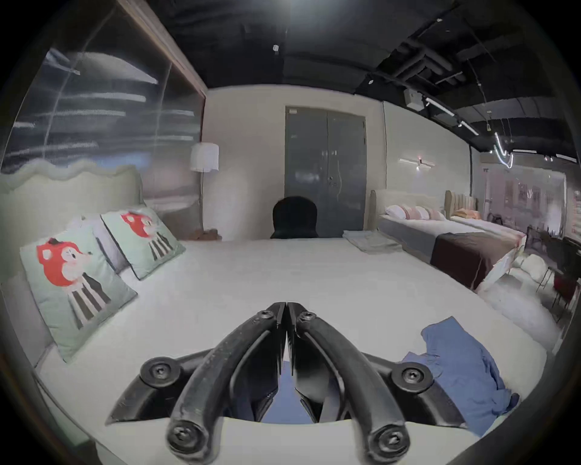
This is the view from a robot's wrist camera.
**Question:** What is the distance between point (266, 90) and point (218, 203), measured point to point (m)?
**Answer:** 2.08 m

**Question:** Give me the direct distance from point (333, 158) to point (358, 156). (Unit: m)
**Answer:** 0.48 m

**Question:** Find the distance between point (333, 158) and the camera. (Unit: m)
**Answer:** 2.63 m

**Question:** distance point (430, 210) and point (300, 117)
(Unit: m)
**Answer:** 2.85 m

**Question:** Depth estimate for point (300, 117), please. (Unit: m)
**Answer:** 2.40 m

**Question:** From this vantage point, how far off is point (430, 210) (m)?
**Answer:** 2.51 m

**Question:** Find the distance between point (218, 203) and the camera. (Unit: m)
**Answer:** 2.52 m

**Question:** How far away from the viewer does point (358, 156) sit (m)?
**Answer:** 2.66 m

